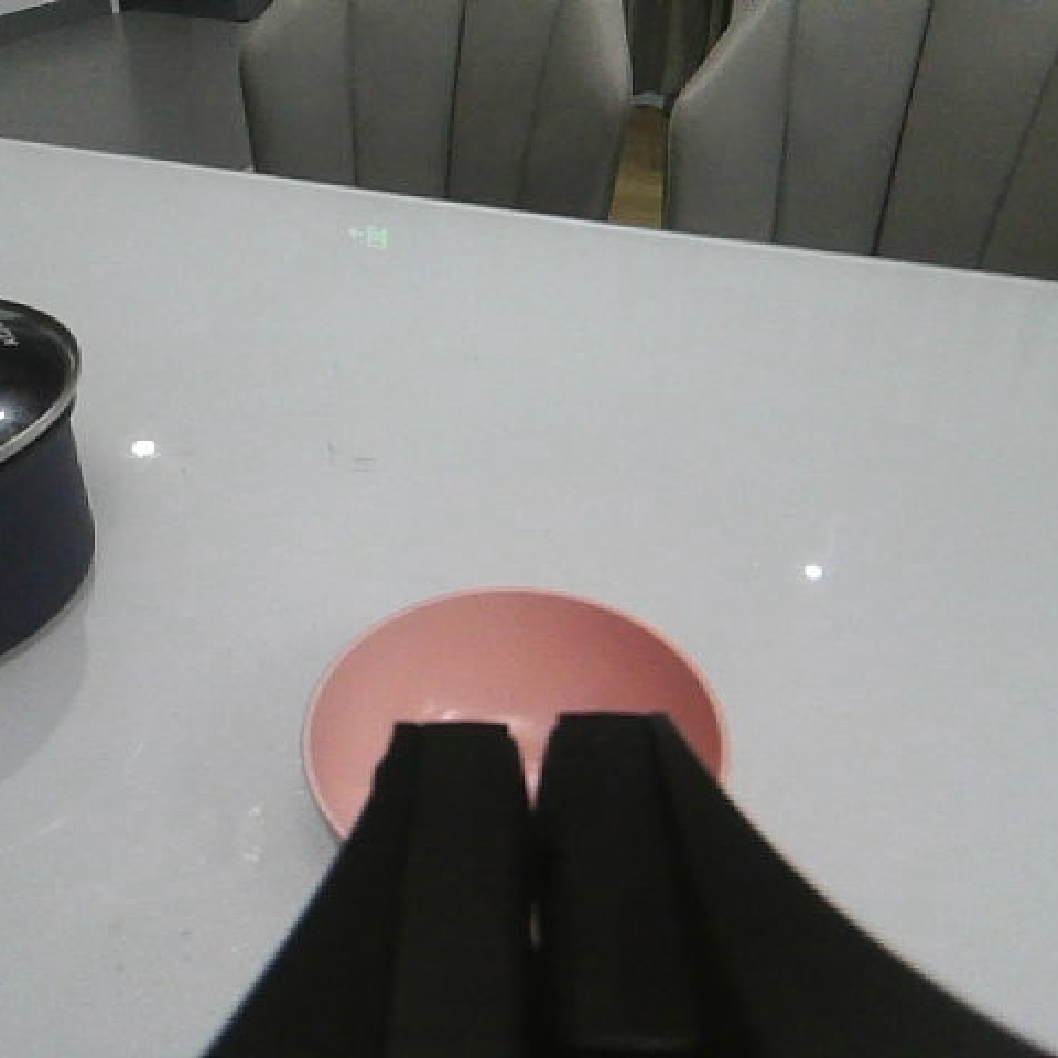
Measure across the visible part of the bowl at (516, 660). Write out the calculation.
Real size ≈ 13.4 cm
Edge pixels: (304, 728), (696, 669)
Size in pixels = √((696 - 304)² + (728 - 669)²) = 396 px
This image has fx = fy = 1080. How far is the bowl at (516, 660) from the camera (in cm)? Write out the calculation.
Distance from the camera = focal length · real size / size in pixels = 1080 · 13.4 / 396 = 36.5 cm
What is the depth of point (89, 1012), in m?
0.33
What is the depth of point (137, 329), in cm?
70.0
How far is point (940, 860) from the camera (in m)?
0.38
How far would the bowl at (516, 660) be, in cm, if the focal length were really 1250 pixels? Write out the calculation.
Distance from the camera = focal length · real size / size in pixels = 1250 · 13.4 / 396 = 42.3 cm
